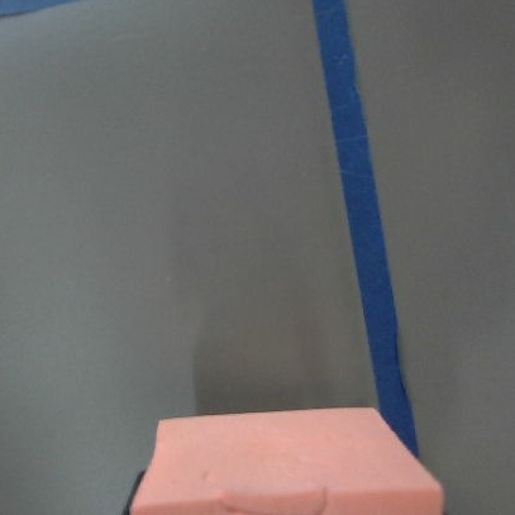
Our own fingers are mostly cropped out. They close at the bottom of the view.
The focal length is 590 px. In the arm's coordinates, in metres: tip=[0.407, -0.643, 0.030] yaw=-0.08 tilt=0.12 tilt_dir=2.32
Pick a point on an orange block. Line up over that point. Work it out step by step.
Orange block: at (294, 500)
Spot straight below the gripper: (273, 499)
Offset right in the image ≈ 0.006 m
Offset up in the image ≈ 0.014 m
Image right, in the arm's axes = (cos(yaw), sin(yaw)) = (cos(-0.08), sin(-0.08)) = (0.997, -0.080)
Image up, in the arm's axes = (-sin(yaw), cos(yaw)) = (0.080, 0.997)
Move = offset right × image right + offset up × image up = 0.006 × (0.997, -0.080) + 0.014 × (0.080, 0.997) = (0.007, 0.013) m
Goal = tip + move = (0.407, -0.643) + (0.007, 0.013) = (0.414, -0.630) m
Distance to move = √(0.007² + 0.013²) = 0.015 m
Already lined up (within 0.02 m)? 0.015 < 0.02, so yes
